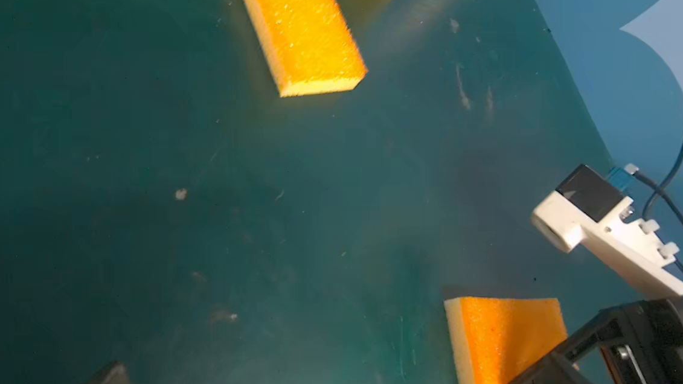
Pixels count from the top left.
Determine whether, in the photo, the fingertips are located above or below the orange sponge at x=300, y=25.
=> below
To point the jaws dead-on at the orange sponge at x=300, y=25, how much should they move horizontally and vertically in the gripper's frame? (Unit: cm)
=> left by 2.0 cm, up by 2.9 cm
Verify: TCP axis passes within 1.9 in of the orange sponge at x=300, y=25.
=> yes
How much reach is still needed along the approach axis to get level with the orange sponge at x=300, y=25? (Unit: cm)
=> 22.1 cm
